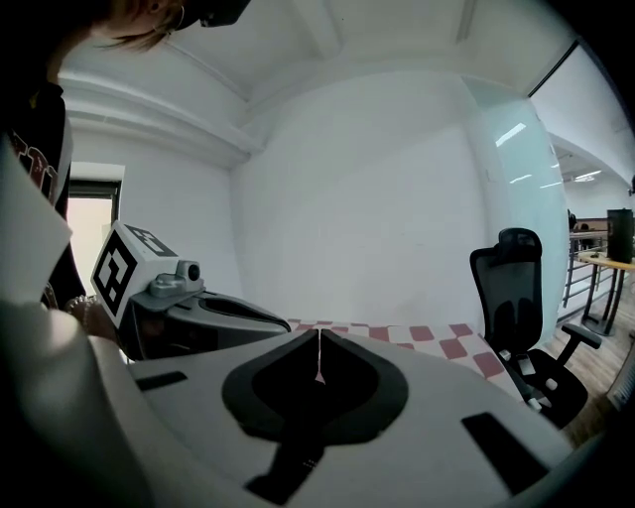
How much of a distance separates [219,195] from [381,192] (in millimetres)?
1597

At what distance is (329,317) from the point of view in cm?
121.2

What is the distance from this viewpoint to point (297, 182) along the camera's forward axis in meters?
1.183

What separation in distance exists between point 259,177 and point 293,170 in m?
0.398

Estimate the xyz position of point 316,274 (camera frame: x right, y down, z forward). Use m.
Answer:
(-0.023, 0.171, 1.213)

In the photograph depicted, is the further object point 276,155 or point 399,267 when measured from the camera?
point 276,155

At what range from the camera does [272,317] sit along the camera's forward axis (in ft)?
0.443

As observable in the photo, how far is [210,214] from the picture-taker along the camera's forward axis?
4.323 ft

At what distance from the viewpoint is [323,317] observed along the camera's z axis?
1.233 m

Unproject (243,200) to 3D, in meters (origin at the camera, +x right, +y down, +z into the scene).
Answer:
(-0.797, -0.557, 1.445)

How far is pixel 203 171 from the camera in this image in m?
1.213

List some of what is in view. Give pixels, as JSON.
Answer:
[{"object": "black office chair", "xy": [521, 289]}]

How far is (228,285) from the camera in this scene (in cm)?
147.3

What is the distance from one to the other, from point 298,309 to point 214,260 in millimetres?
975

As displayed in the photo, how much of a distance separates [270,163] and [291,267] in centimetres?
100.9

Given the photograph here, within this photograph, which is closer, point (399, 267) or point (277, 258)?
point (399, 267)

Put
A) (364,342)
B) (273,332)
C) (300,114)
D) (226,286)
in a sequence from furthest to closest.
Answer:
(226,286) > (300,114) > (273,332) > (364,342)

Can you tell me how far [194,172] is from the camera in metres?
1.127
